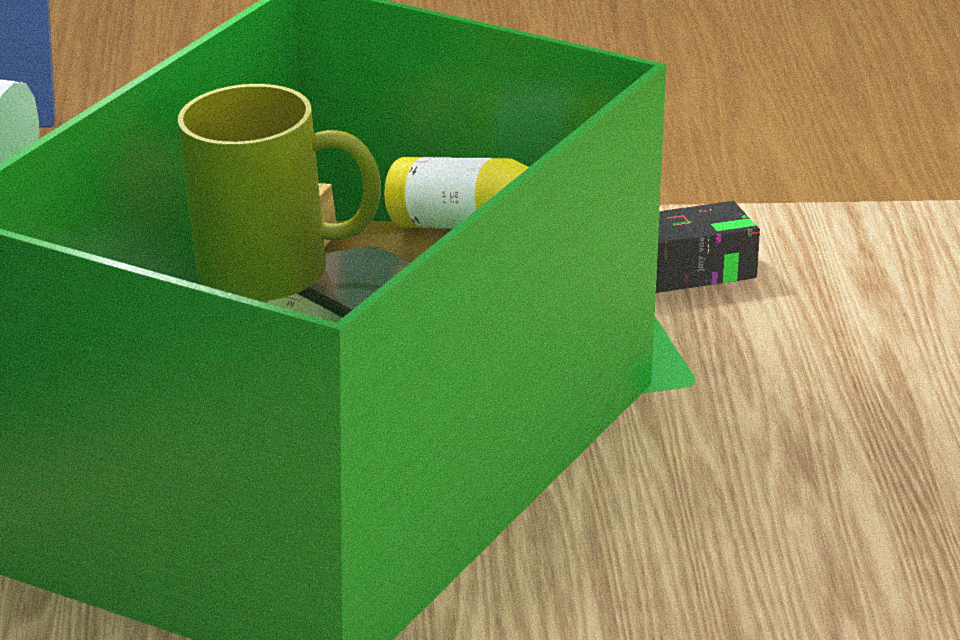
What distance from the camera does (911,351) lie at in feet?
6.566

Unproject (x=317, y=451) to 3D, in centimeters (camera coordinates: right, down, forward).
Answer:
(-8.4, 6.8, 160.0)

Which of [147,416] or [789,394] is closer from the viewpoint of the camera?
[147,416]

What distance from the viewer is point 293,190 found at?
5.867 feet

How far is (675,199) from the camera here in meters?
3.923

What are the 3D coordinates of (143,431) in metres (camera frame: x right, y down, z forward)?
(-0.179, 0.059, 1.655)

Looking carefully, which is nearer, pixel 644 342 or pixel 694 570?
pixel 694 570

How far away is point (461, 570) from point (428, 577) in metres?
0.042

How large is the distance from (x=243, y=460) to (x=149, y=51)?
8.966 ft

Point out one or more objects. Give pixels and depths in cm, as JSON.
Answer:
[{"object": "mug", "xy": [262, 190], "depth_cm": 177.8}]

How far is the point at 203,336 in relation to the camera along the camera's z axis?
1605mm

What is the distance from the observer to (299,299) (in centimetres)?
192.6

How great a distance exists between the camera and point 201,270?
1825mm

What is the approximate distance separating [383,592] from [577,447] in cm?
23.5

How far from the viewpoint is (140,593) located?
5.603ft

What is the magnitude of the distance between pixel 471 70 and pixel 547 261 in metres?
0.197

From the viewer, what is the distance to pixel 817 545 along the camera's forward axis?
1.797 m

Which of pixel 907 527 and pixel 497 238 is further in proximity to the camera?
pixel 907 527
